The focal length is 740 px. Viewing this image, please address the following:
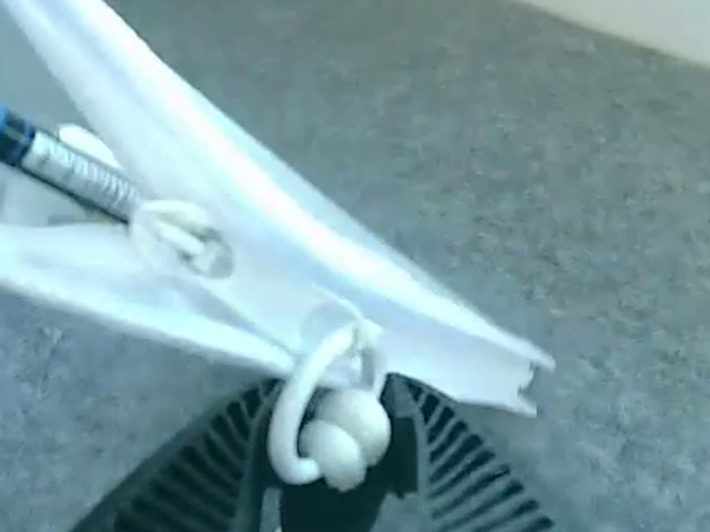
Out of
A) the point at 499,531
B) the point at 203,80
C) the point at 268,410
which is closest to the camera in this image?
the point at 499,531

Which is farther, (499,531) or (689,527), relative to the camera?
(689,527)

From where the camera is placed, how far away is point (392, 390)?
12.6 cm

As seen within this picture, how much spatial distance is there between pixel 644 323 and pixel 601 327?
0.058 ft

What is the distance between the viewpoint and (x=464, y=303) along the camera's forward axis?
303 millimetres

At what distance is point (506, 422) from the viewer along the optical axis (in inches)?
10.30

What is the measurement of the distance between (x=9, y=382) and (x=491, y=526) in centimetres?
23.5

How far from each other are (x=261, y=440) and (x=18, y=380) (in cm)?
19.8

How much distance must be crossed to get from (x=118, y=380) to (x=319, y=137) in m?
0.171

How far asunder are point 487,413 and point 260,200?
0.549 feet

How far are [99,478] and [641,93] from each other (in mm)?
344

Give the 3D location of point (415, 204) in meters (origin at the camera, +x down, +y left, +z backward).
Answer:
(-0.029, -0.029, -0.351)

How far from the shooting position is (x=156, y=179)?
120 millimetres

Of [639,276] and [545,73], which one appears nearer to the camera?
[639,276]

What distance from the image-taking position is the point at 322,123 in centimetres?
40.2

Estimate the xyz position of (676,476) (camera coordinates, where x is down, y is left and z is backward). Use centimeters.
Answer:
(7.0, -10.6, -24.5)

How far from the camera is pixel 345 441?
0.382 ft

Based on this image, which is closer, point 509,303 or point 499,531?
point 499,531

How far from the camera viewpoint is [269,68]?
446mm

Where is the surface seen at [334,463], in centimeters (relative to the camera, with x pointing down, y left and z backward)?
(3.0, 0.3, -11.6)

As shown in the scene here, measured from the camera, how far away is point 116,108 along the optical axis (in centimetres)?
11.7

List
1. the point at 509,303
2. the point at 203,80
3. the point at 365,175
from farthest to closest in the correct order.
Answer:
1. the point at 203,80
2. the point at 365,175
3. the point at 509,303

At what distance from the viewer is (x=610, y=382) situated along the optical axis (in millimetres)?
273
